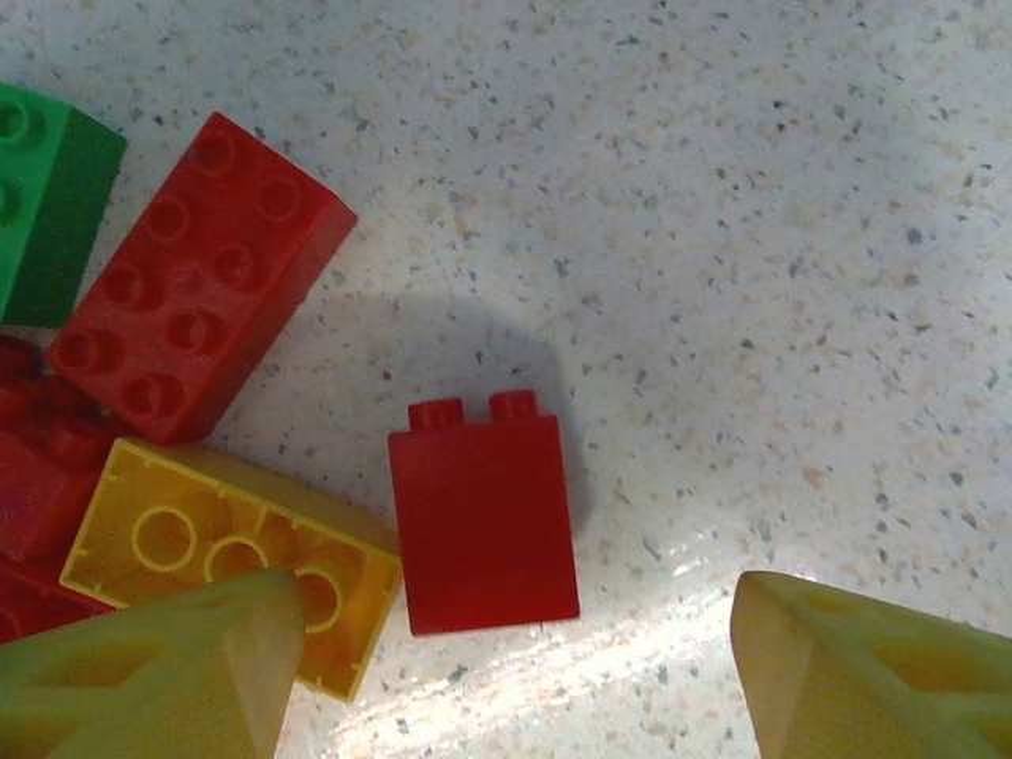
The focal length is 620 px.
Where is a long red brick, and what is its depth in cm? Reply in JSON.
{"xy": [198, 277], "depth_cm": 12.5}
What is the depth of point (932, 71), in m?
0.142
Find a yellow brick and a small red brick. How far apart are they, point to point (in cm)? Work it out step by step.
Yellow brick: pixel (237, 554), depth ≈ 12.6 cm
Small red brick: pixel (484, 514), depth ≈ 11.2 cm
Offset in the image plane ≈ 5.3 cm
Depth offset = 12.6 - 11.2 = 1.4 cm
Total distance = √(offset in the image plane² + depth offset²) = √(5.3² + 1.4²) = 5.5 cm
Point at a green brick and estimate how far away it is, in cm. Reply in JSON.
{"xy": [48, 198], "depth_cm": 12.7}
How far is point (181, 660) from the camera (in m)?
0.064
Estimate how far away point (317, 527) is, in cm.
12.1
